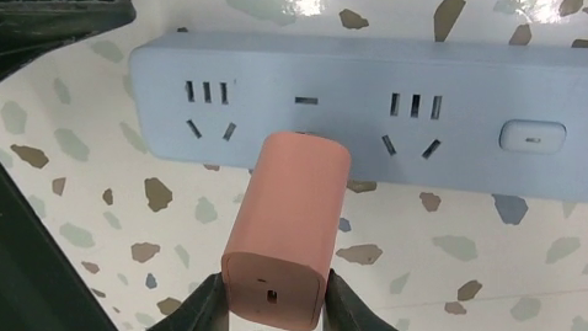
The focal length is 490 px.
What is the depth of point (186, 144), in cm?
18.1
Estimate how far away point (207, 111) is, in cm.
17.1
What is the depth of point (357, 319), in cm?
10.0
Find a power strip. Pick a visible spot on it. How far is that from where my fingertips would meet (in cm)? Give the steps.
Where the fingertips would meet: at (275, 281), depth ≈ 14.9 cm
Power strip: at (529, 122), depth ≈ 14.4 cm
Ahead = object depth - fingertip depth = 14.4 - 14.9 = -0.5 cm
Right of the fingertips ≈ 7.6 cm
Down from the fingertips ≈ -4.8 cm
Straight-line distance = √(ahead² + right² + down²) = √((-0.5)² + 7.6² + (-4.8)²) = 9.0 cm
